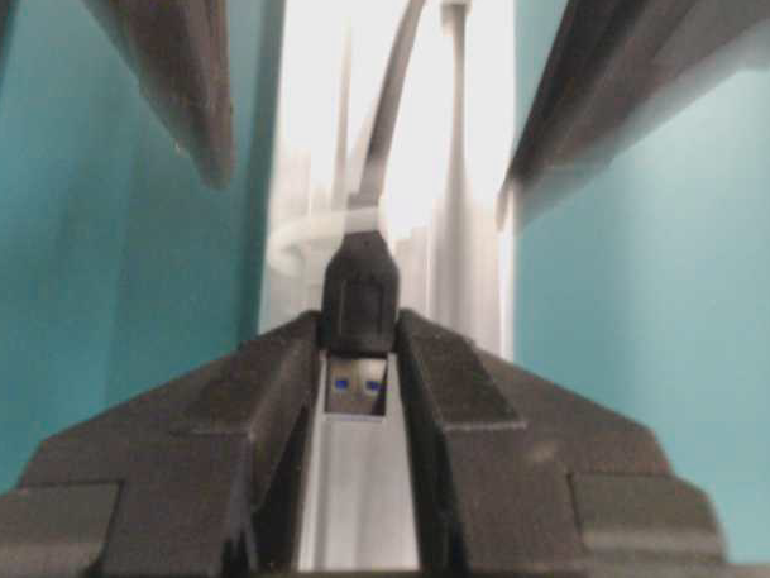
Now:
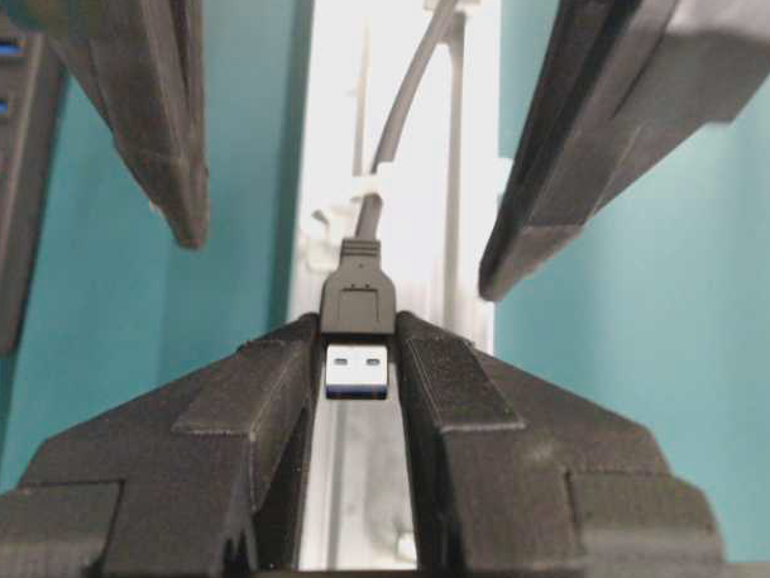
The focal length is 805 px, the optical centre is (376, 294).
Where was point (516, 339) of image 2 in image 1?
[543, 339]
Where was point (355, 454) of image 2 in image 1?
[348, 486]
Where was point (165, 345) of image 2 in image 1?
[117, 347]
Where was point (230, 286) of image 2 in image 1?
[197, 274]
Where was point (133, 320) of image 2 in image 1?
[79, 316]
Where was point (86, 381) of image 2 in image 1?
[22, 390]
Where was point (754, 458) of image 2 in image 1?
out of view
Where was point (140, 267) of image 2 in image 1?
[88, 251]
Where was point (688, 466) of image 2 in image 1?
[751, 493]
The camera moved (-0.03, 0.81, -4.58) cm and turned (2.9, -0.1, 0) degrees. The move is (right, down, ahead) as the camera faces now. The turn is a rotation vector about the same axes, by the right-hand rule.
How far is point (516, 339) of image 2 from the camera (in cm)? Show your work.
In image 1: (543, 339)
Lens distortion: small
With the camera's turn undone = (543, 339) rotated by (-2.9, 0.1, 0) degrees = (545, 380)
Parallax in y = 380 − 339 = 41 px
Pixels from centre = 380 − 294 = 86 px
Depth = (focal length × move down − pixels from centre × move ahead) / parallax = (805 × 0.81 − 86 × (-4.58)) / 41 = (652.05 − (-393.88)) / 41 = 1045.93 / 41 = 25.5 cm
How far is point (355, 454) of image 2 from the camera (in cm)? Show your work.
In image 1: (348, 486)
Lens distortion: small
With the camera's turn undone = (348, 486) rotated by (-2.9, 0.1, 0) degrees = (349, 530)
Parallax in y = 530 − 454 = 76 px
Pixels from centre = 530 − 294 = 236 px
Depth = (focal length × move down − pixels from centre × move ahead) / parallax = (805 × 0.81 − 236 × (-4.58)) / 76 = (652.05 − (-1080.88)) / 76 = 1732.93 / 76 = 22.8 cm
